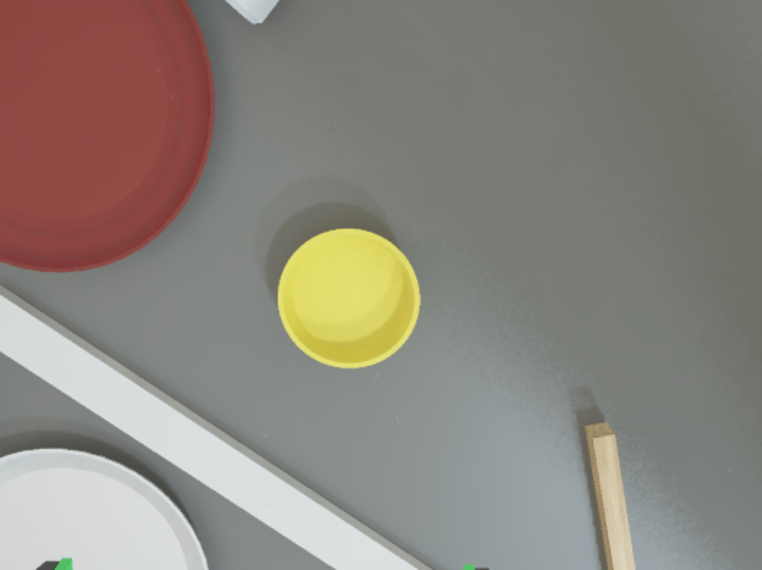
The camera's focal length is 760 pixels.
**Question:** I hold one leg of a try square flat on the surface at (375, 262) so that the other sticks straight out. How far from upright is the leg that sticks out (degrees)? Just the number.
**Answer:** 0

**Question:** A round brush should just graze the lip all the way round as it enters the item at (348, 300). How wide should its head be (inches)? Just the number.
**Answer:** 2

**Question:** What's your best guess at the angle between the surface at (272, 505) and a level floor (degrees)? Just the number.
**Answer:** 0

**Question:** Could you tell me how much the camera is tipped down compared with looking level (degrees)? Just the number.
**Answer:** 79

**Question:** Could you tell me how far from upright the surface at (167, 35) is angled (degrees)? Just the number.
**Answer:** 70

